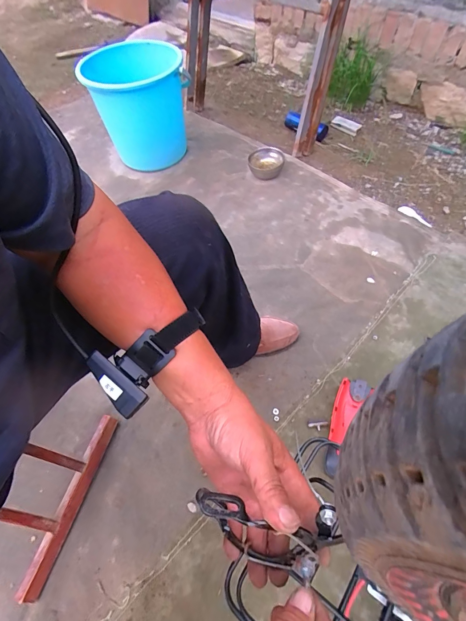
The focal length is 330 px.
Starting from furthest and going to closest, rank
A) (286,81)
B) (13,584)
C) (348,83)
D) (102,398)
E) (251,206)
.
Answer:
(286,81) > (348,83) > (251,206) > (102,398) > (13,584)

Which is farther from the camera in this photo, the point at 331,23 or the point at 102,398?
the point at 331,23

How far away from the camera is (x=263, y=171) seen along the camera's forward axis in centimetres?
117.3

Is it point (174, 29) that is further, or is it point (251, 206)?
point (174, 29)

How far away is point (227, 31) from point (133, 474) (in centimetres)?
239.0

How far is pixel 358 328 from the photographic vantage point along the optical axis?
804 mm

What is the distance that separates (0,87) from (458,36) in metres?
1.353

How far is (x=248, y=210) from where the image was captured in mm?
1118

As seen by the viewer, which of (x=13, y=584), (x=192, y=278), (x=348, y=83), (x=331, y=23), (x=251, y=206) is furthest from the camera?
(x=348, y=83)

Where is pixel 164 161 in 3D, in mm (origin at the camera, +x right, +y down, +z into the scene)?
(-262, -568, 1251)

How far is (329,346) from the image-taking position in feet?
2.625

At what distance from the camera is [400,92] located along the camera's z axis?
129.9 cm

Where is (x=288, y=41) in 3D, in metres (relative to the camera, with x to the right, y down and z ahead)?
(0.295, -1.445, 1.762)

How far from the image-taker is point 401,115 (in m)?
1.305

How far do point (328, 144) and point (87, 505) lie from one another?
1.382m

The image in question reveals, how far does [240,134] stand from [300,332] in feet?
3.282

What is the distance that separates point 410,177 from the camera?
1.111m

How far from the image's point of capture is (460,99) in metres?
1.141

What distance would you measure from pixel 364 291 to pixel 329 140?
741mm

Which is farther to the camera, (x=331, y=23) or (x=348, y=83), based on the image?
(x=348, y=83)

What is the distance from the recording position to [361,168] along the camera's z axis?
117.9 centimetres

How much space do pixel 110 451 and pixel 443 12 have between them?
163.9 centimetres

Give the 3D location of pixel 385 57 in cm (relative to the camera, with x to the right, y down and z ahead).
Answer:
(59.8, -99.4, 129.1)
